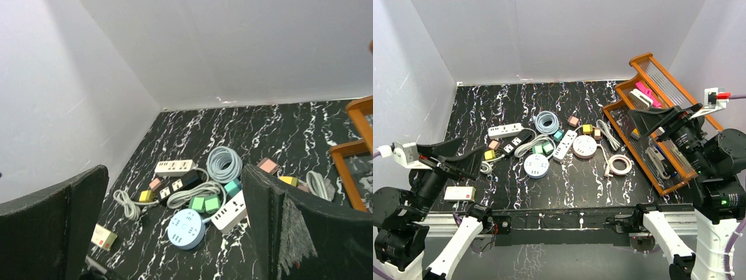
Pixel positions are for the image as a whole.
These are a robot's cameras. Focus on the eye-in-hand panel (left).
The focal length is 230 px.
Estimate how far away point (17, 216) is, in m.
0.07
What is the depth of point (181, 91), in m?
1.05
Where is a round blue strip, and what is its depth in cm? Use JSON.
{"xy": [186, 229], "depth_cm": 63.9}
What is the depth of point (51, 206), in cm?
8.4
